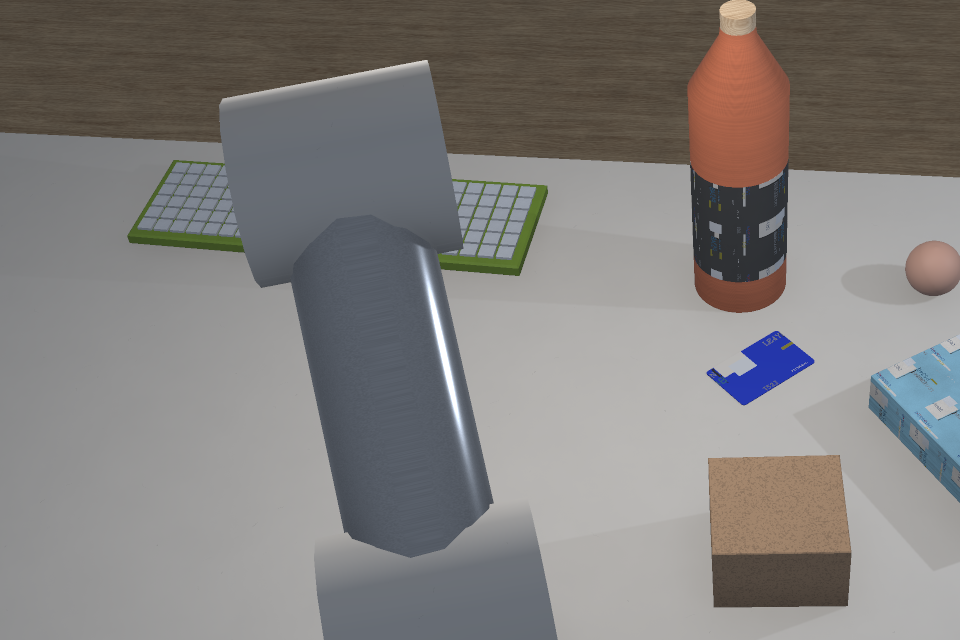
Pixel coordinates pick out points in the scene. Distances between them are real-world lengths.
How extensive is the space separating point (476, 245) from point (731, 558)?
0.495 metres

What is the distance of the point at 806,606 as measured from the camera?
4.007 ft

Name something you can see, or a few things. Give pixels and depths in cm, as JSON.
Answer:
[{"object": "box", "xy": [779, 532], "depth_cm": 119.0}, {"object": "bottle", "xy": [739, 167], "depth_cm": 134.4}]

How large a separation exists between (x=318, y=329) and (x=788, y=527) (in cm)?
59.6

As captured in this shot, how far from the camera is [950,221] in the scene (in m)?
1.521

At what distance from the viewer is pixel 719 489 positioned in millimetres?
1227

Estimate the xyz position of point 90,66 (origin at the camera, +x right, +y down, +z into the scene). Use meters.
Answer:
(-0.844, -0.549, 3.328)

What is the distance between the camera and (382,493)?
0.691m

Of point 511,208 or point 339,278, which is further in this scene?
point 511,208

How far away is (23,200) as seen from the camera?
1.735 meters

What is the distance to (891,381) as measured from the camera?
132.4 centimetres

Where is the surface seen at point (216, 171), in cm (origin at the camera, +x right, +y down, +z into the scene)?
(-29.2, -16.4, 170.1)

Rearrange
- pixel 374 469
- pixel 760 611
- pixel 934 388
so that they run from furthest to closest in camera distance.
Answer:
1. pixel 934 388
2. pixel 760 611
3. pixel 374 469

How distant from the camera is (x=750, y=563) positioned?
1.187m

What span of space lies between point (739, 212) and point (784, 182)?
0.049 metres

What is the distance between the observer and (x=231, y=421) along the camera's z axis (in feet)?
4.748

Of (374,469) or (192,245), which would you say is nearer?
(374,469)

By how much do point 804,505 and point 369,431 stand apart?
60.2 cm
